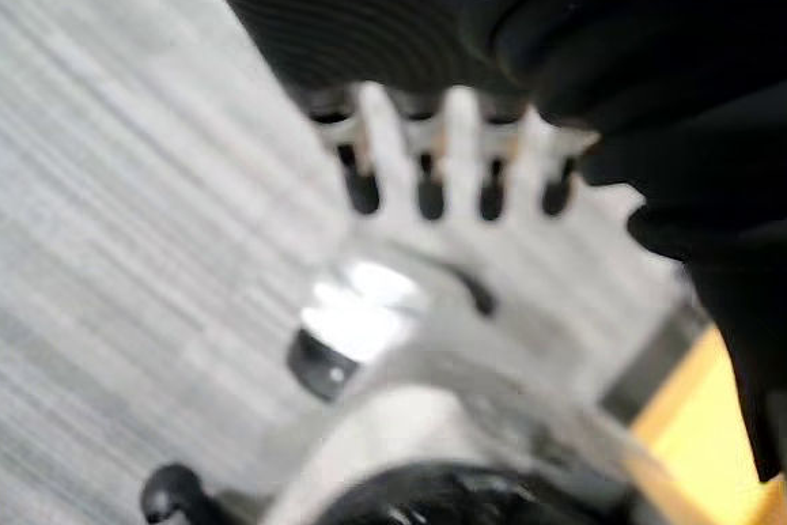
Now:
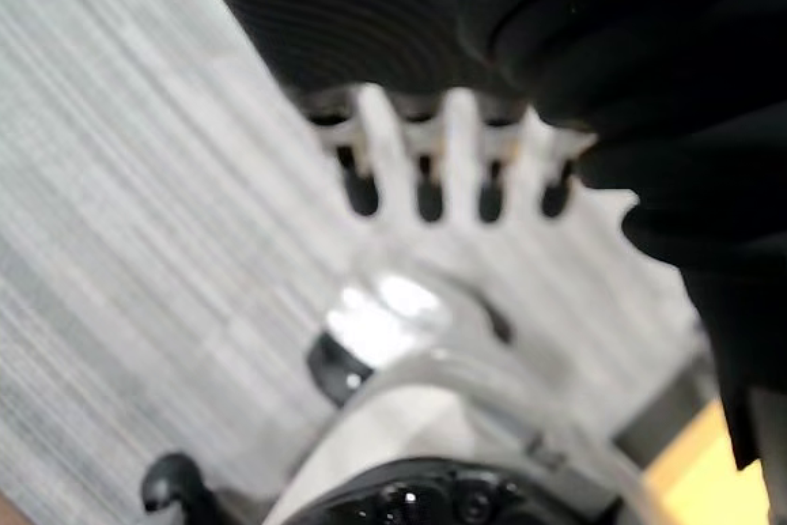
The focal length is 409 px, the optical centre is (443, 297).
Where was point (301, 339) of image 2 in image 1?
[280, 337]
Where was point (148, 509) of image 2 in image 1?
[151, 522]
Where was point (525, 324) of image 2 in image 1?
[510, 295]
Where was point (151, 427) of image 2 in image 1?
[141, 442]
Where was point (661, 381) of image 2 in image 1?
[646, 333]
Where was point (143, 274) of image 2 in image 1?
[108, 290]
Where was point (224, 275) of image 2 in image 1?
[193, 281]
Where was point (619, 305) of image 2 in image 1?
[596, 263]
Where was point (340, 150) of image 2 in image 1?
on the gripper
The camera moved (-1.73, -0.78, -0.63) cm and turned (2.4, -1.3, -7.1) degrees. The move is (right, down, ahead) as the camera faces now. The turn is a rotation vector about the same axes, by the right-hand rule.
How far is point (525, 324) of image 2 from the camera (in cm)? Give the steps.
In image 1: (510, 295)
Lens distortion: small
Without the rotation = (510, 295) rotated by (-2.4, 1.3, 7.1) degrees = (518, 321)
Disparity in x = 518 - 525 = -7 px, too small to triangulate
Depth by eye ≈ 58.0 cm
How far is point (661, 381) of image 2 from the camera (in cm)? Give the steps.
In image 1: (646, 333)
Lens distortion: small
Without the rotation = (646, 333) rotated by (-2.4, 1.3, 7.1) degrees = (652, 377)
Disparity in x = 652 - 661 = -9 px, too small to triangulate
Depth by eye ≈ 61.2 cm
